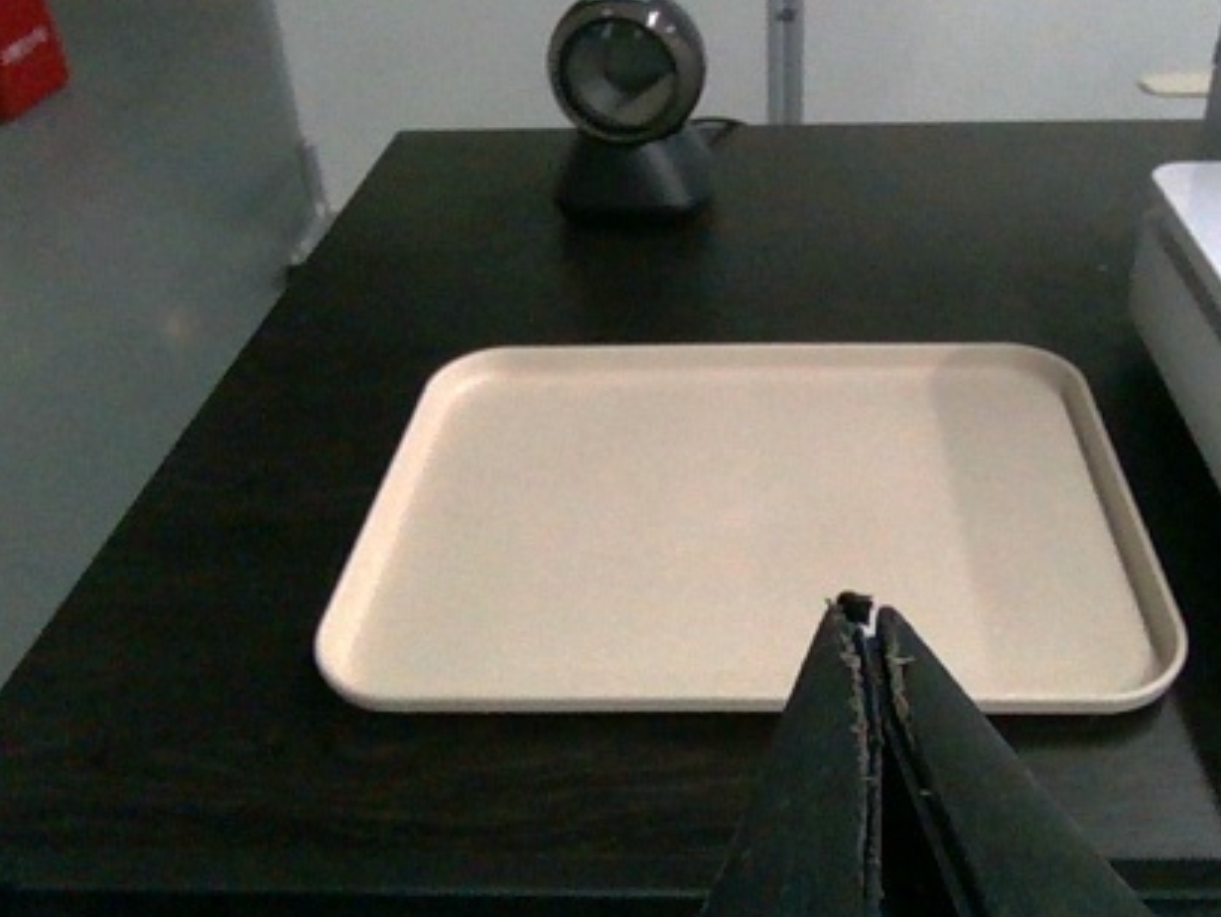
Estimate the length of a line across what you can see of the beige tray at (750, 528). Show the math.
Actual size ~ 30.0 cm
Edges: (364, 528), (1142, 528)
Size in the image = 1142 - 364 = 778 px
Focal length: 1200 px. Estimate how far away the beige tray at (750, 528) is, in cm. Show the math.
Distance from the camera = focal length * actual size / size in the image = 1200 * 30.0 / 778 = 46.3 cm
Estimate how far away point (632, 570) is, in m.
0.463
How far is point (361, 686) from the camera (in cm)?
41.2
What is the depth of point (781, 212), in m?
0.727
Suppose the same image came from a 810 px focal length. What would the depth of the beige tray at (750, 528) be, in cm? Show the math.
Distance from the camera = focal length * actual size / size in the image = 810 * 30.0 / 778 = 31.2 cm
